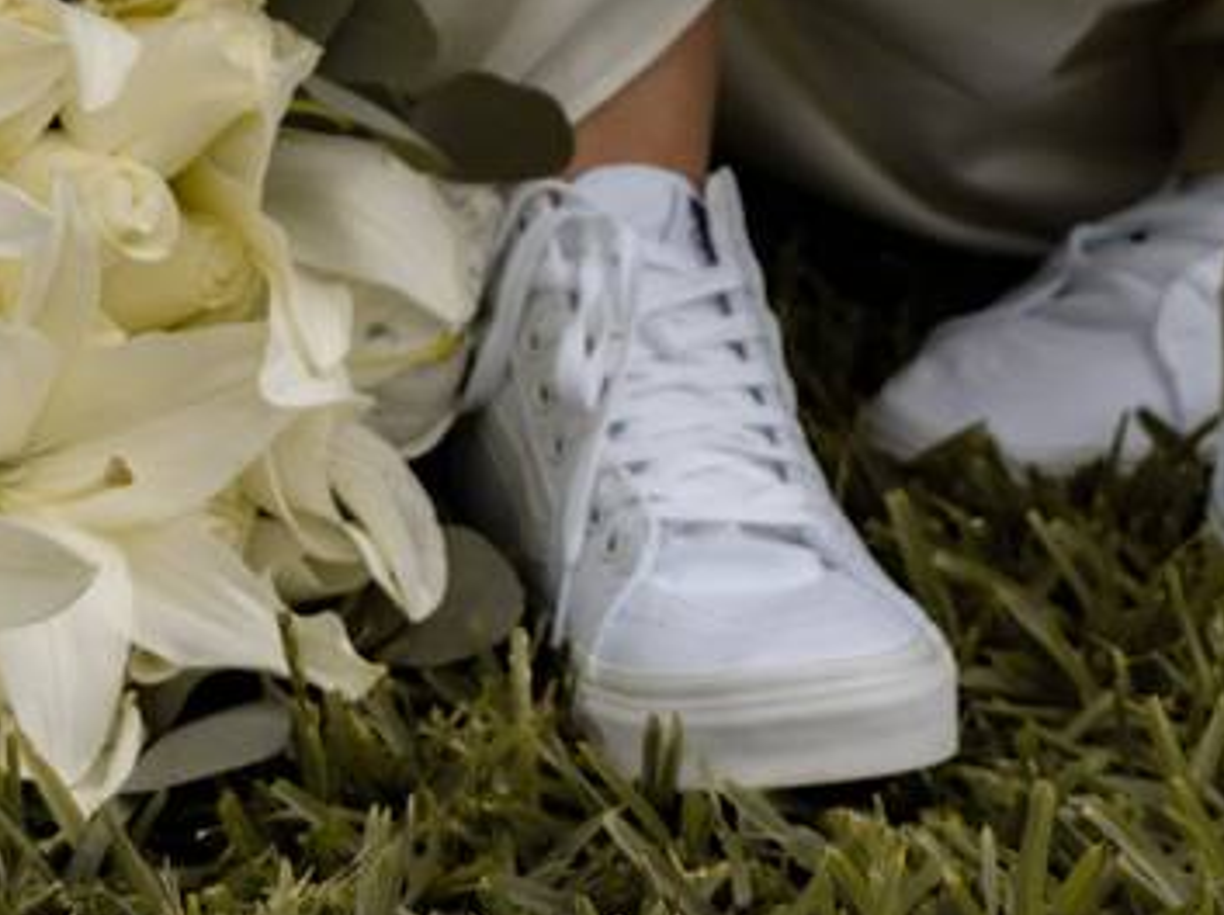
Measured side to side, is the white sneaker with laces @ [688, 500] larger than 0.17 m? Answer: no
